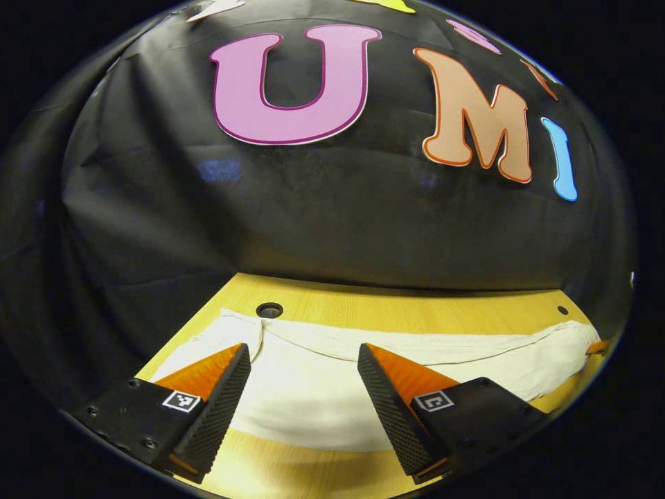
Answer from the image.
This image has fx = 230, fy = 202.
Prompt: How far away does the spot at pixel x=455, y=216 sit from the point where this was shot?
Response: 41.6 centimetres or so.

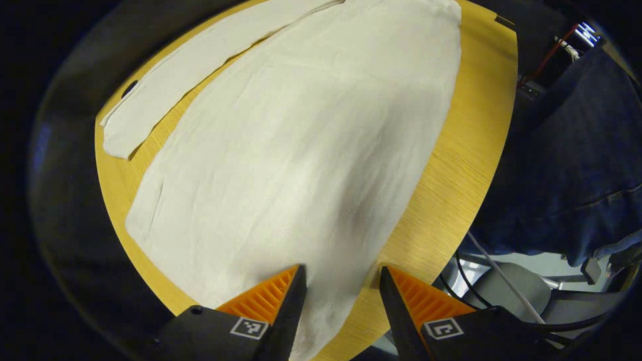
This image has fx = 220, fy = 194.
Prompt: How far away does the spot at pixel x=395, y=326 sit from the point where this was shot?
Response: 8.3 centimetres or so.

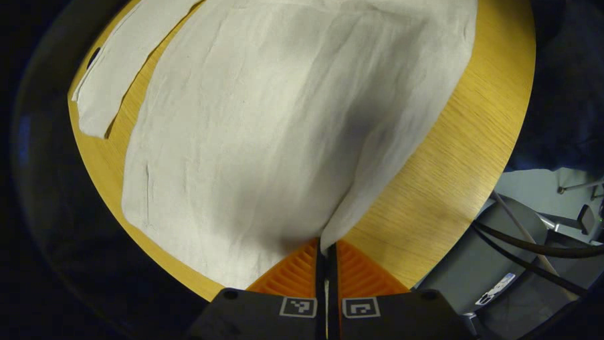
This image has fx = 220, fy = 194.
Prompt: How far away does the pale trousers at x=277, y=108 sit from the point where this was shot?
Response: 13.6 centimetres or so.

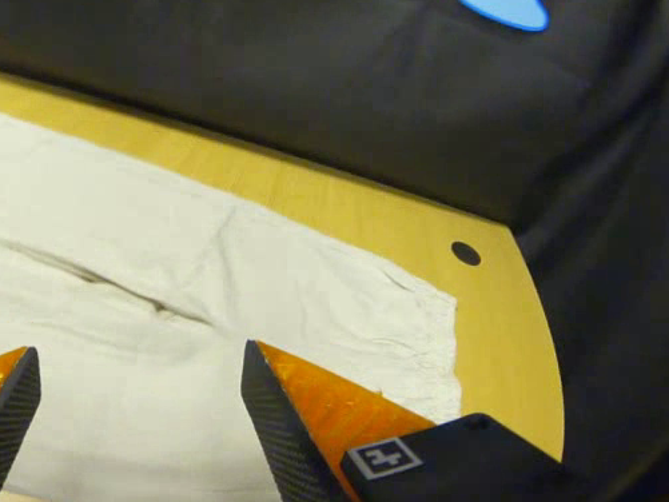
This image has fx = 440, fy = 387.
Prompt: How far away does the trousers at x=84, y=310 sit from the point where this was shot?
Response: 30.1 centimetres or so.

